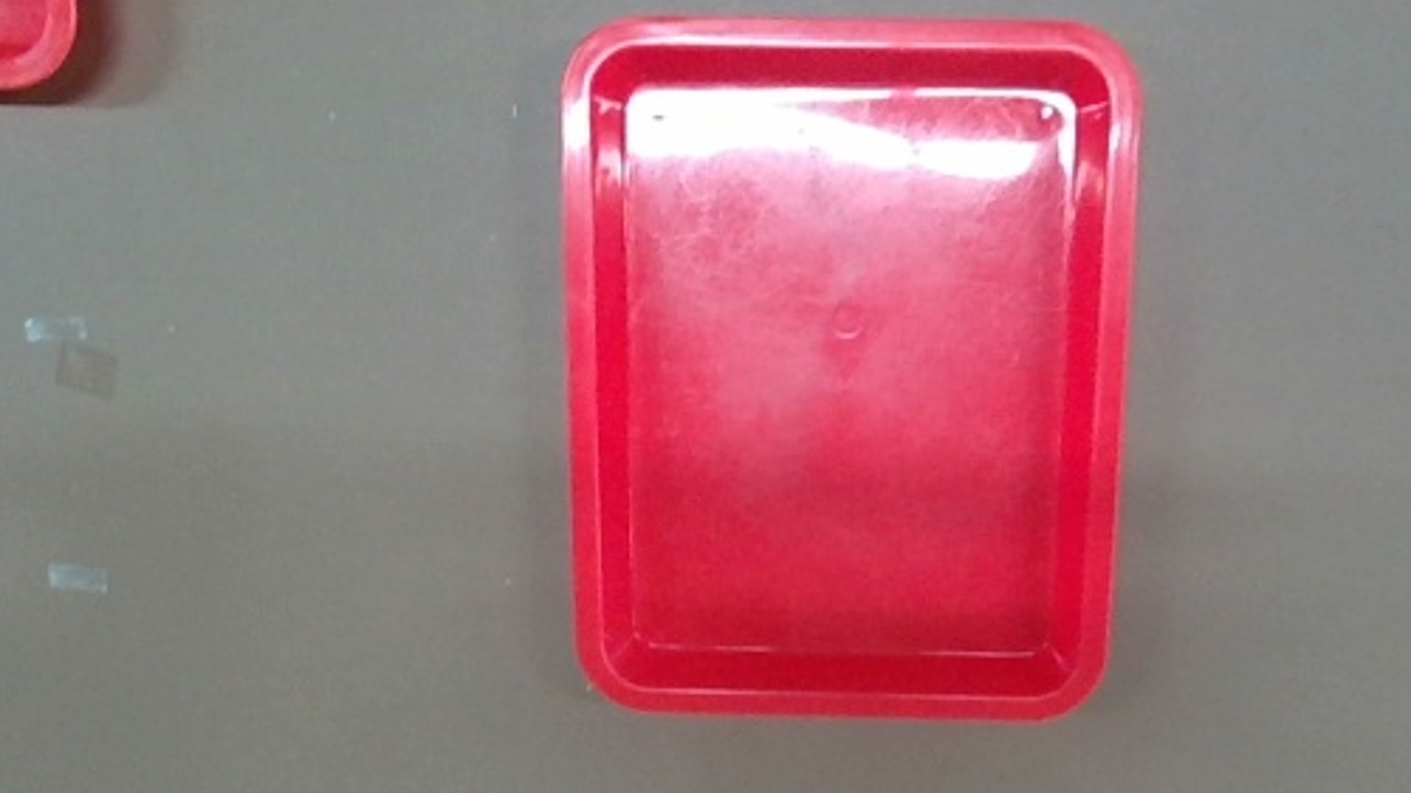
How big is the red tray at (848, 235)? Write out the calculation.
True span ≈ 33.1 cm
Opposite edges: (840, 712), (853, 21)
Span in pixels = √((853 − 840)² + (712 − 21)²) = 691 px
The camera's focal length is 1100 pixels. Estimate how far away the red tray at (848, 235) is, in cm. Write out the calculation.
Distance = focal length × true span ÷ span in pixels = 1100 × 33.1 ÷ 691 = 52.7 cm
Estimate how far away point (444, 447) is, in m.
0.560
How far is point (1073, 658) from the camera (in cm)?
54.4
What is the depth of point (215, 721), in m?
0.589
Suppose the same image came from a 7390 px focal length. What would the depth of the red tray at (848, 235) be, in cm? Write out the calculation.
Distance = focal length × true span ÷ span in pixels = 7390 × 33.1 ÷ 691 = 354.0 cm
